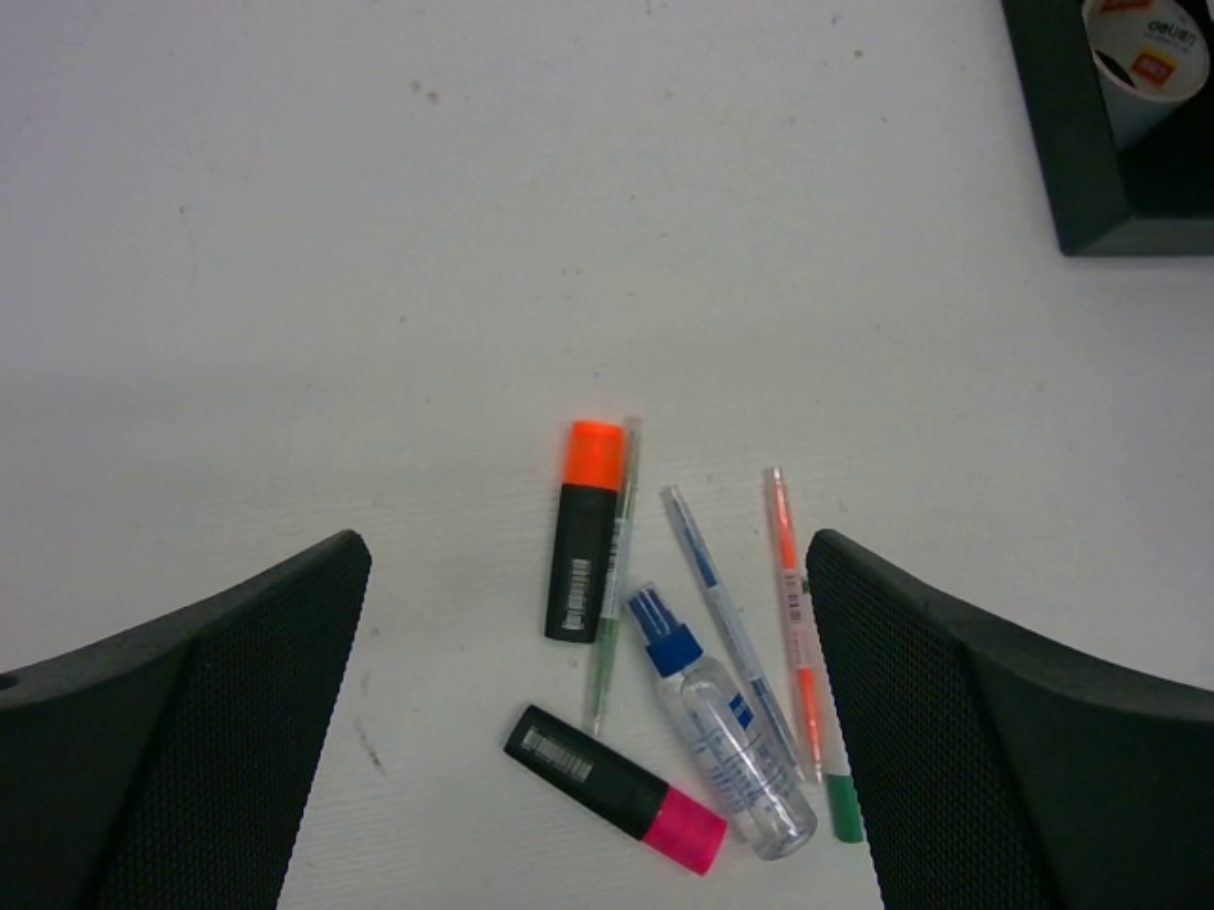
For my lab report, what is the width of the pink highlighter seen at (575, 763)?
0.026 metres
What is the length of the pink highlighter seen at (575, 763) at its widest or tallest, whichever is longer?
0.104 metres
Depth of the blue pen seen at (717, 598) from the viewer?
0.355 metres
Give me the range from the camera to the orange pen seen at (799, 624).
0.357 metres
